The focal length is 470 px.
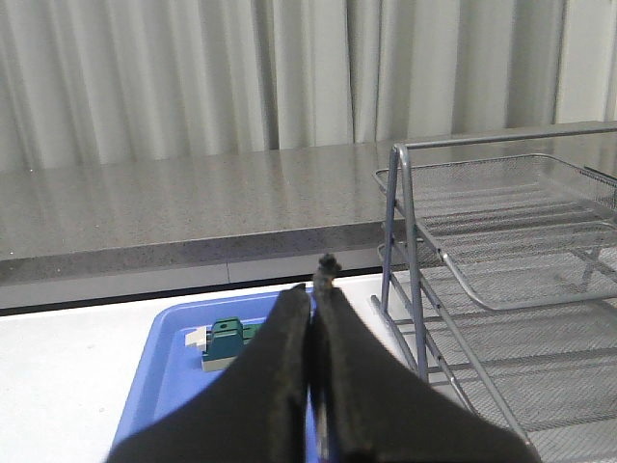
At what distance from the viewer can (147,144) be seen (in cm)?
132.2

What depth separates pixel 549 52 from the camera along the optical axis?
1.35m

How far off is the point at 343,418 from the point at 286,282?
0.74 metres

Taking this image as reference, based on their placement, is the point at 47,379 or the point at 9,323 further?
the point at 9,323

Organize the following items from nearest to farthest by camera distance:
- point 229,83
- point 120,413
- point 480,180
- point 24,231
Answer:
1. point 120,413
2. point 480,180
3. point 24,231
4. point 229,83

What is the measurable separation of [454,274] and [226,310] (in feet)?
1.23

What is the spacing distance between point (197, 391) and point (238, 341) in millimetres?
71

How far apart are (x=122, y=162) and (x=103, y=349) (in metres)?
0.79

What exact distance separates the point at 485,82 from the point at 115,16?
1.03 metres

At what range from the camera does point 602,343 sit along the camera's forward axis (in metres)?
0.56

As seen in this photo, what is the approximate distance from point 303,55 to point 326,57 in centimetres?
6.6

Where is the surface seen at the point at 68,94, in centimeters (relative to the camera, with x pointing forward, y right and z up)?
(128.4, -64.8, 31.3)

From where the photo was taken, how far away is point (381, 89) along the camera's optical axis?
1334 millimetres

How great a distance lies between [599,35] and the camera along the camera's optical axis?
131.5 cm

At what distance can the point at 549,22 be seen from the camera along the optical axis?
1.32 metres

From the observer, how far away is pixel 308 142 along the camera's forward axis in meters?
1.38

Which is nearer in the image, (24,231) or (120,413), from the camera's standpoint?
(120,413)

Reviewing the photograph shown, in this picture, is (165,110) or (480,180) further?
(165,110)

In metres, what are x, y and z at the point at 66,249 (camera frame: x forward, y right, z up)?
(0.740, -0.378, -0.061)

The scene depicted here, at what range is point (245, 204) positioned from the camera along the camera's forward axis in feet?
2.95

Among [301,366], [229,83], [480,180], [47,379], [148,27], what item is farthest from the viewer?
[229,83]

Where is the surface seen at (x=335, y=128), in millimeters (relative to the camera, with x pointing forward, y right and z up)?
(1351, 73, 233)

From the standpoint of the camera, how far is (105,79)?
1.26m
